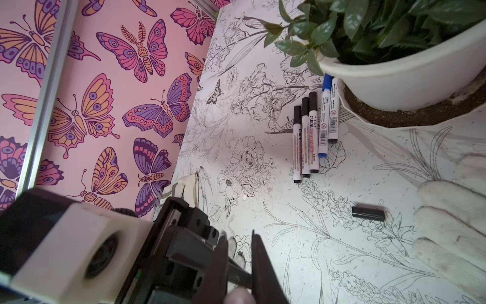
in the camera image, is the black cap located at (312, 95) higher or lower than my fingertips The black cap located at (312, 95) is higher in the camera image.
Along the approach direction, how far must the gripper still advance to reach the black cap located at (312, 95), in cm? Approximately 25 cm.
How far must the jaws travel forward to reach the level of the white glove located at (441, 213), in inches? Estimated 3 in.
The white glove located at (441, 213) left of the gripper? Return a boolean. False
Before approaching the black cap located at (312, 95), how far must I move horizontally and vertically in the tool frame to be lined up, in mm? Shift 138 mm right and 28 mm up.
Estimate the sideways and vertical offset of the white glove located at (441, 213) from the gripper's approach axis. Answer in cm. It's 22 cm right and 5 cm down.
